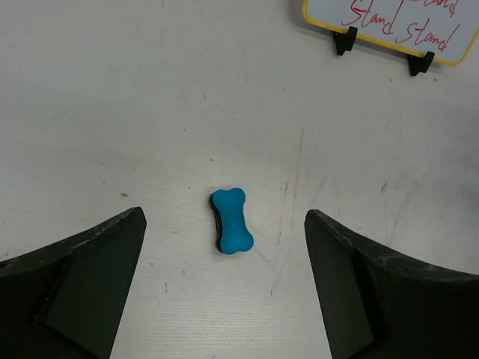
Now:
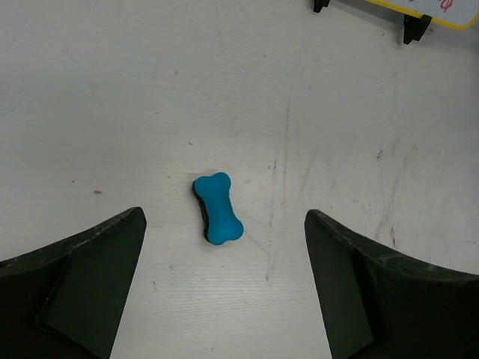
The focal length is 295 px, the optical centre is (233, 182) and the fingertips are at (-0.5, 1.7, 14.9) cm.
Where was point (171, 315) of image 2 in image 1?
[178, 318]
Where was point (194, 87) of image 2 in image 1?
[219, 111]
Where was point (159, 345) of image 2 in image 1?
[163, 346]
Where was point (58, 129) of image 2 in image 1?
[96, 135]
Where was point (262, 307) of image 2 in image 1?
[264, 321]
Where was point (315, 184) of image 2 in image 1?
[322, 208]
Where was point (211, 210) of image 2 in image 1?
[225, 221]
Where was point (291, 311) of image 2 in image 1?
[292, 328]
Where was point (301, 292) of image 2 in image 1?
[302, 310]
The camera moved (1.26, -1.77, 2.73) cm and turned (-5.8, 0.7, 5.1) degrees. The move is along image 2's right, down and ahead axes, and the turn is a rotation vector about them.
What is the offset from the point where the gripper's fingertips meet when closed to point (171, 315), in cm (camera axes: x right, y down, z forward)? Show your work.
Match in image 1: (178, 318)
Lens distortion: small
With the camera's turn undone = (178, 318) rotated by (5.8, -0.7, -5.1) degrees = (187, 288)
Parallax in y = 288 - 315 = -27 px
Pixels from centre = 288 - 182 = 106 px
Depth = (focal length * move down - pixels from centre * move ahead) / parallax = (295 * (-1.77) - 106 * 2.73) / (-27) = (-522.15 - 289.38) / (-27) = -811.53 / (-27) = 30.1 cm
Right of the camera: about -6.5 cm
Down from the camera: about 13.7 cm
Offset = (right, down, depth) - fingertips = (-6.5, 13.7, 30.1) - (-0.5, 1.7, 14.9) = (-6.0, 12.0, 15.2) cm
Would the fingertips close on that exact spot? no
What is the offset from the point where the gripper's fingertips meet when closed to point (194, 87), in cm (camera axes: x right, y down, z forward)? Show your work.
Match in image 1: (219, 111)
Lens distortion: small
With the camera's turn undone = (219, 111) rotated by (5.8, -0.7, -5.1) degrees = (207, 80)
Parallax in x = 207 - 194 = 13 px
Pixels from centre = 207 - 233 = -26 px
Depth = (focal length * move right - pixels from centre * move ahead) / parallax = (295 * 1.26 - (-26) * 2.73) / 13 = (371.7 - (-70.98)) / 13 = 442.68 / 13 = 34.1 cm
Right of the camera = (x - centre x) * depth / focal length = (194 - 233) * 34.1 / 295 = -4.5 cm
Down from the camera = (y - centre y) * depth / focal length = (87 - 182) * 34.1 / 295 = -11.0 cm
Offset = (right, down, depth) - fingertips = (-4.5, -11.0, 34.1) - (-0.5, 1.7, 14.9) = (-4.0, -12.7, 19.2) cm
Would the fingertips close on that exact spot? no
